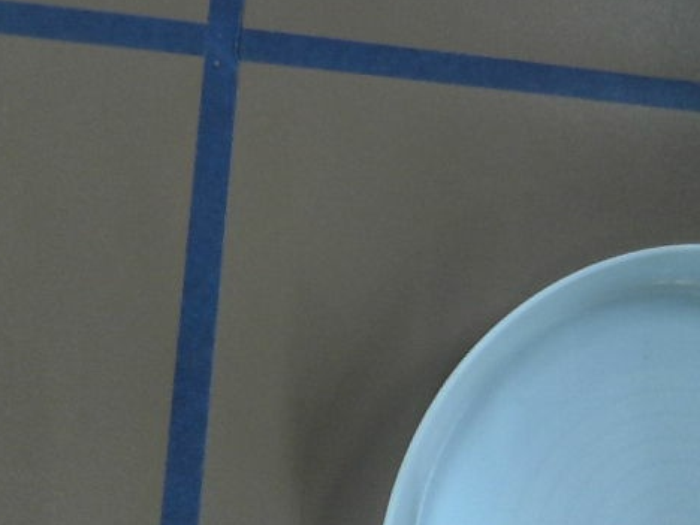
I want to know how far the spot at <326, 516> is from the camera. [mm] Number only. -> 197
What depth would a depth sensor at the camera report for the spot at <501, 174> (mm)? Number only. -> 216
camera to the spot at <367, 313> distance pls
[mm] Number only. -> 205
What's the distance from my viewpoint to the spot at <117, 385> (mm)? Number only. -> 193
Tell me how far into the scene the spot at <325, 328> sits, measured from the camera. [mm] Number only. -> 203
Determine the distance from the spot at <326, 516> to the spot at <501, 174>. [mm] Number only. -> 113
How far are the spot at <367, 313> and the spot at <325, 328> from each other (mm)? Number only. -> 13
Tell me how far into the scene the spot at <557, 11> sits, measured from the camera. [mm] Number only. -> 224
